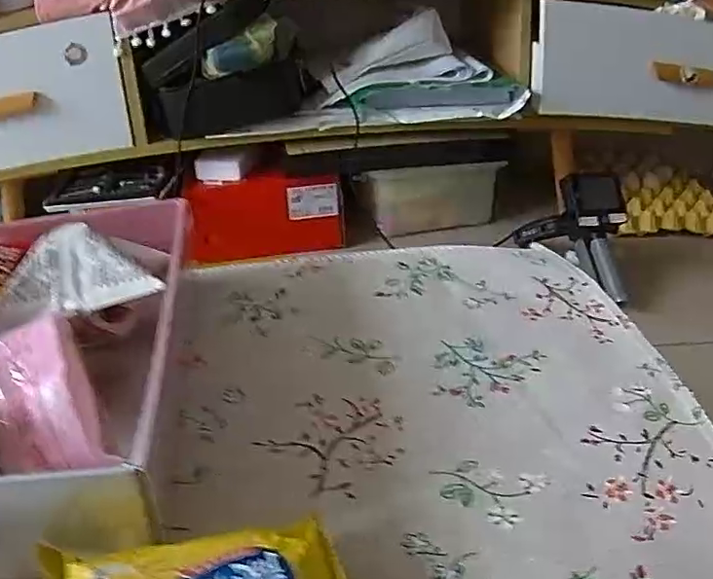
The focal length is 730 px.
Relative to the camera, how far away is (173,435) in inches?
10.02

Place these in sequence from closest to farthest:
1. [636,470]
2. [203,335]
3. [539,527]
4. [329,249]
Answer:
1. [539,527]
2. [636,470]
3. [203,335]
4. [329,249]

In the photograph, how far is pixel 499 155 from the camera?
1.08 m

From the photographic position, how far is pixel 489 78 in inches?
38.89

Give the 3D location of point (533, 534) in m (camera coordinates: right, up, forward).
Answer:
(0.060, -0.077, 0.223)

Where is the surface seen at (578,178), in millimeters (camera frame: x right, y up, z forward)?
(302, 159, 953)

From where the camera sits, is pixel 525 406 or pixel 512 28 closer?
pixel 525 406

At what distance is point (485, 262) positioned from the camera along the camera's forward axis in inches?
15.26

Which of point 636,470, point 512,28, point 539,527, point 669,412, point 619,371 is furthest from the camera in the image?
point 512,28

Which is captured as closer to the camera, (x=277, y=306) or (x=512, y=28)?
(x=277, y=306)

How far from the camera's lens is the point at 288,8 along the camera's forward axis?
969 mm

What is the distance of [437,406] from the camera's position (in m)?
0.28

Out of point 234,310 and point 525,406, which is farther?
point 234,310

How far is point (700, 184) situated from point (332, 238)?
28.97 inches

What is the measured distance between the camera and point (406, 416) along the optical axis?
0.28m

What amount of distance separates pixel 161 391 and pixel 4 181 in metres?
0.87

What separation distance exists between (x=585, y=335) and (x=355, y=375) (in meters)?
0.11

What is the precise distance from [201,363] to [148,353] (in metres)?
0.03

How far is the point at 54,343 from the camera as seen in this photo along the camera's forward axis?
239 millimetres

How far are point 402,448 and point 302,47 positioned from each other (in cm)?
85.8

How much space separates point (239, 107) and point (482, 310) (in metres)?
0.69

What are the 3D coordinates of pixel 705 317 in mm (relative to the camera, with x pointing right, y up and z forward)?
(503, -17, 960)

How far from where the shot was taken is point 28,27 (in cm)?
84.9
